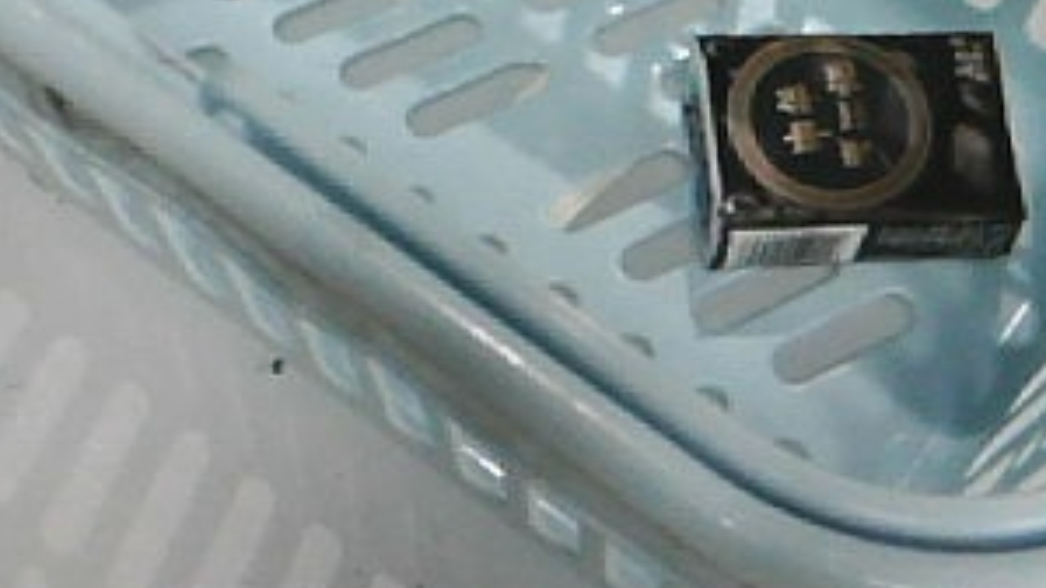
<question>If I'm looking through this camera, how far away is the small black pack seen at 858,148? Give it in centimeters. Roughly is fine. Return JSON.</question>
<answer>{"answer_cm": 40}</answer>
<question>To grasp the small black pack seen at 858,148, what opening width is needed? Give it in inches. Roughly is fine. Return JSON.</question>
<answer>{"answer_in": 3}</answer>
